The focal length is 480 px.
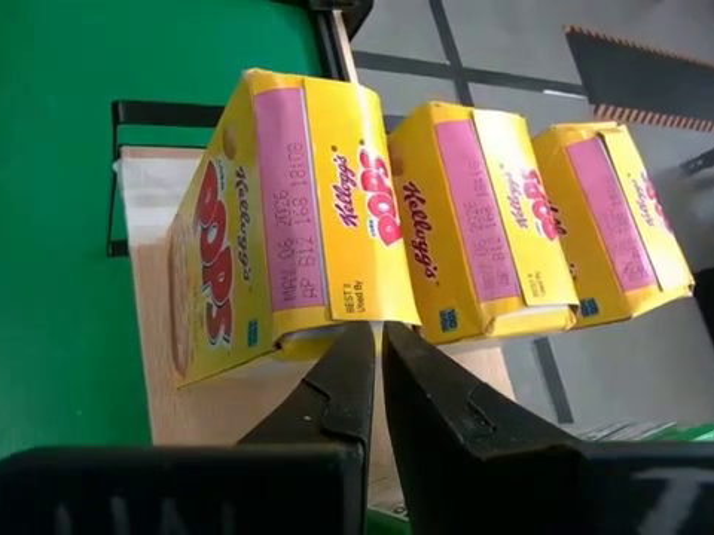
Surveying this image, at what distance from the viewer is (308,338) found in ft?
0.36

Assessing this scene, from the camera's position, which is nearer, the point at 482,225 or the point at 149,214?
the point at 482,225

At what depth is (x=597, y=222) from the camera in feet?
0.56

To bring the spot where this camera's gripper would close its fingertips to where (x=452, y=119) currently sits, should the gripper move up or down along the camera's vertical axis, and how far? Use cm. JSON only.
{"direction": "up", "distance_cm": 6.3}

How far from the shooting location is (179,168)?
231mm

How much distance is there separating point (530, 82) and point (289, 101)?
215.2cm

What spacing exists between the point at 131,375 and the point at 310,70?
32.0cm

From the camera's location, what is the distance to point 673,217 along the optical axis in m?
2.17

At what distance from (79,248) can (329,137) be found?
0.930ft

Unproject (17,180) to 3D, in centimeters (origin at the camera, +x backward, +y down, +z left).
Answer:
(-32.7, -6.0, 23.4)

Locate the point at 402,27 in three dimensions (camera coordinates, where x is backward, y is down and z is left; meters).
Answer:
(-1.775, -0.872, -0.164)

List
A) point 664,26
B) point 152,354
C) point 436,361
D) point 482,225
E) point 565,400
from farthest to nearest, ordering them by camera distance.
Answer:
1. point 664,26
2. point 565,400
3. point 152,354
4. point 482,225
5. point 436,361

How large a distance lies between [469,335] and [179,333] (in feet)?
0.38

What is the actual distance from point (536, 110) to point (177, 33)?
1832 millimetres

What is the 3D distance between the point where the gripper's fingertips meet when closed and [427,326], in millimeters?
47

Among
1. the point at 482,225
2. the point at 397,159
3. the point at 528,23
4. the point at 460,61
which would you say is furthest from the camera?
the point at 528,23

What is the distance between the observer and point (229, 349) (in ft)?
0.45

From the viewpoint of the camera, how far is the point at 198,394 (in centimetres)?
20.9

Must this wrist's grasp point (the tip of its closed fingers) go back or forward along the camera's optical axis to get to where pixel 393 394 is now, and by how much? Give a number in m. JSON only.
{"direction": "back", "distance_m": 0.019}

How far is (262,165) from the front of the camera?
0.384 feet

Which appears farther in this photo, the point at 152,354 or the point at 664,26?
the point at 664,26

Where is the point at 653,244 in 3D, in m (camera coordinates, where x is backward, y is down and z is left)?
(-0.173, -0.008, -0.104)

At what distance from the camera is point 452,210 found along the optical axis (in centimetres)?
14.2

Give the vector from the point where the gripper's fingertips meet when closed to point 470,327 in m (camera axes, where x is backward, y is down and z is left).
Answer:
(-0.029, -0.002, -0.024)

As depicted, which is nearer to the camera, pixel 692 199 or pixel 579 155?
pixel 579 155

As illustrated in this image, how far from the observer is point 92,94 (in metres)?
0.37

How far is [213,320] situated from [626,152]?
0.517 feet
